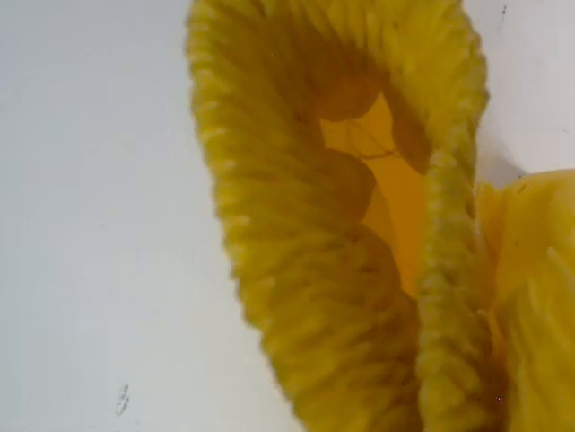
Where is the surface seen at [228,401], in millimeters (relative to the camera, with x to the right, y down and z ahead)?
(-24, 80, 299)

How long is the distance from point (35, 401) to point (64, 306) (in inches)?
1.53

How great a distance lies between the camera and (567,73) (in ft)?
0.989

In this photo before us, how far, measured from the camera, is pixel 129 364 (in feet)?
0.999

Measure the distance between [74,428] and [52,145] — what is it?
115 mm

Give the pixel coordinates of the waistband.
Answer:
(356, 253)

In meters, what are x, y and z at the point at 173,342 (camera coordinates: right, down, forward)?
(-0.046, 0.054, 0.304)

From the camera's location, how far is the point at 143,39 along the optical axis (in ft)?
1.051

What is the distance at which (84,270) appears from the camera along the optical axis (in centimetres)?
31.1

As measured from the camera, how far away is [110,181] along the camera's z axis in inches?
12.37

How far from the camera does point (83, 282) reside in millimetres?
310

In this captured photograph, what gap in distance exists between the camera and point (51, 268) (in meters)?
0.312

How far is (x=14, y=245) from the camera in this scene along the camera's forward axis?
0.314m
